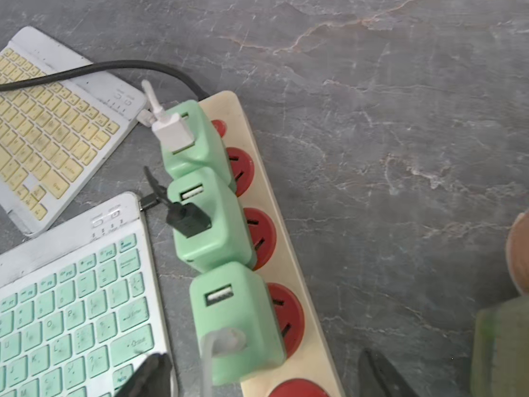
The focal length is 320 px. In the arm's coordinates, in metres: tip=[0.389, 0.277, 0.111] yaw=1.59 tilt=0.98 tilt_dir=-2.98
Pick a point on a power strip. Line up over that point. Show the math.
Power strip: at (309, 363)
Spot straight below the gripper: (291, 370)
Offset right in the picture ≈ 0.008 m
Offset up in the picture ≈ 0.003 m
Picture right, in the arm's axes = (cos(yaw), sin(yaw)) = (cos(1.59), sin(1.59)) = (-0.019, 1.000)
Picture up, in the arm's axes = (-sin(yaw), cos(yaw)) = (-1.000, -0.019)
Move = offset right × picture right + offset up × picture up = 0.008 × (-0.019, 1.000) + 0.003 × (-1.000, -0.019) = (-0.003, 0.008) m
Target = tip + move = (0.389, 0.277) + (-0.003, 0.008) = (0.386, 0.285) m
Length of the move = √((-0.003)² + 0.008²) = 0.009 m
Lined up before moving (within 0.02 m)? 0.009 < 0.02, so yes
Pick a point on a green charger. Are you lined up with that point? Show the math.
Green charger: at (230, 295)
Spot straight below the gripper: (291, 370)
Offset right in the picture ≈ -0.020 m
Offset up in the picture ≈ 0.024 m
Picture right, in the arm's axes = (cos(yaw), sin(yaw)) = (cos(1.59), sin(1.59)) = (-0.019, 1.000)
Picture up, in the arm's axes = (-sin(yaw), cos(yaw)) = (-1.000, -0.019)
Move = offset right × picture right + offset up × picture up = -0.020 × (-0.019, 1.000) + 0.024 × (-1.000, -0.019) = (-0.024, -0.020) m
Target = tip + move = (0.389, 0.277) + (-0.024, -0.020) = (0.365, 0.257) m
Length of the move = √((-0.024)² + (-0.020)²) = 0.031 m
Lined up (within 0.02 m)? 0.031 ≥ 0.02, so no
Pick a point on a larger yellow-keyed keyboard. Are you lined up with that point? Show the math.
Larger yellow-keyed keyboard: at (40, 134)
Spot straight below the gripper: (291, 370)
Offset right in the picture ≈ -0.242 m
Offset up in the picture ≈ 0.185 m
Picture right, in the arm's axes = (cos(yaw), sin(yaw)) = (cos(1.59), sin(1.59)) = (-0.019, 1.000)
Picture up, in the arm's axes = (-sin(yaw), cos(yaw)) = (-1.000, -0.019)
Move = offset right × picture right + offset up × picture up = -0.242 × (-0.019, 1.000) + 0.185 × (-1.000, -0.019) = (-0.180, -0.246) m
Target = tip + move = (0.389, 0.277) + (-0.180, -0.246) = (0.209, 0.031) m
Length of the move = √((-0.180)² + (-0.246)²) = 0.305 m
Lined up (within 0.02 m)? 0.305 ≥ 0.02, so no
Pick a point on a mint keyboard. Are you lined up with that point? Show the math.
Mint keyboard: at (2, 383)
Spot straight below the gripper: (291, 370)
Offset right in the picture ≈ -0.199 m
Offset up in the picture ≈ -0.009 m
Picture right, in the arm's axes = (cos(yaw), sin(yaw)) = (cos(1.59), sin(1.59)) = (-0.019, 1.000)
Picture up, in the arm's axes = (-sin(yaw), cos(yaw)) = (-1.000, -0.019)
Move = offset right × picture right + offset up × picture up = -0.199 × (-0.019, 1.000) + (-0.009) × (-1.000, -0.019) = (0.013, -0.199) m
Target = tip + move = (0.389, 0.277) + (0.013, -0.199) = (0.402, 0.078) m
Length of the move = √(0.013² + (-0.199)²) = 0.199 m
Lined up (within 0.02 m)? 0.199 ≥ 0.02, so no
